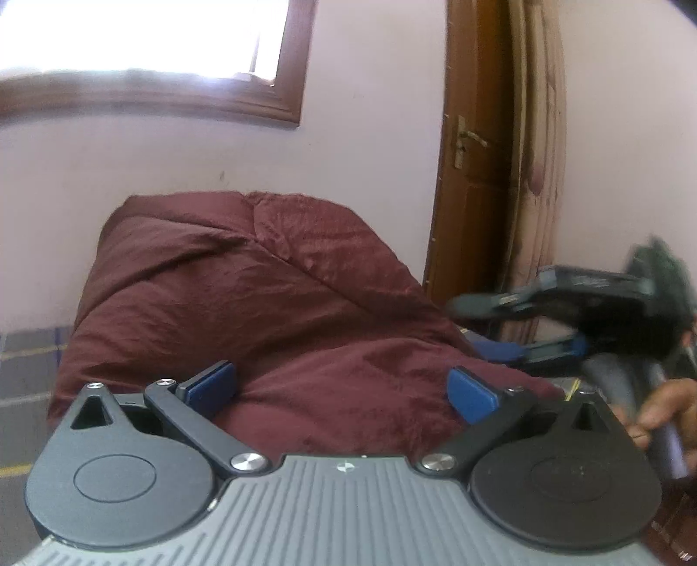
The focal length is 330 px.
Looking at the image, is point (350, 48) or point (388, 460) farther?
point (350, 48)

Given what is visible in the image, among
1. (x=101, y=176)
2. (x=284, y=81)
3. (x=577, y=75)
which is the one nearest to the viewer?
(x=101, y=176)

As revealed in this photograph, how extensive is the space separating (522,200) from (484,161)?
0.871 feet

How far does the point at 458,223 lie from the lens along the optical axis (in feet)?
3.372

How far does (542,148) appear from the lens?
1.073 meters

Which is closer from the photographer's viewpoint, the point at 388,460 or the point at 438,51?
the point at 388,460

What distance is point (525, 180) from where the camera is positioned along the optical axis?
112.2cm

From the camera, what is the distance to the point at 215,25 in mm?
439

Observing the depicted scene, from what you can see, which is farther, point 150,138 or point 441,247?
point 441,247

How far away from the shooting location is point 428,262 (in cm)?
97.8

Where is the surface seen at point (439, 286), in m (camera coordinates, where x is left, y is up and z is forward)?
(-0.319, 0.014, 1.062)

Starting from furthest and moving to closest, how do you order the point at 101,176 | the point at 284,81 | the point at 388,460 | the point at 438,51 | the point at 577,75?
the point at 577,75 > the point at 438,51 > the point at 284,81 > the point at 101,176 > the point at 388,460

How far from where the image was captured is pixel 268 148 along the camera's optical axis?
56.0 cm

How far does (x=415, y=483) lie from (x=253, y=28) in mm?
756

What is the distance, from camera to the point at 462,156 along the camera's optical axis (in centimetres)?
95.3

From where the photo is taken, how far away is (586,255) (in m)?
1.155

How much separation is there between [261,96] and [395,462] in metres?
0.630

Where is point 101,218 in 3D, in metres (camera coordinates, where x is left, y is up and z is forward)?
(0.372, 0.110, 0.384)

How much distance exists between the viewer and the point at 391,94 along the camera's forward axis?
720 mm

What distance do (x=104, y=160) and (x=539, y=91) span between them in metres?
1.550

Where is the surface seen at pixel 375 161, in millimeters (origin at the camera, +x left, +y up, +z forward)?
(-75, 311, 740)

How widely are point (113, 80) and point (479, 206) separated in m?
1.138

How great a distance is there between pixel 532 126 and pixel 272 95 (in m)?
1.122
